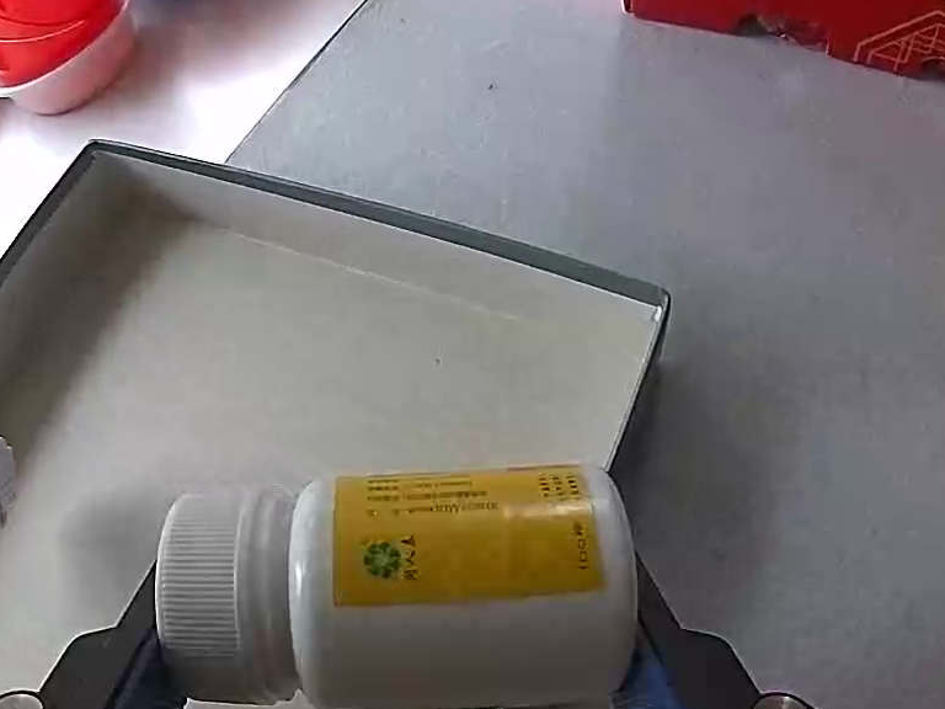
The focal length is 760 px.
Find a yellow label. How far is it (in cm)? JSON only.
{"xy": [430, 586], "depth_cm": 8.9}
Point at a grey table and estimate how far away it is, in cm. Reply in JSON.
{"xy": [823, 291], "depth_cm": 20.8}
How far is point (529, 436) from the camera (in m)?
0.204
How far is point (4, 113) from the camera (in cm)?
126.7
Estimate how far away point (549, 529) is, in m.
0.092
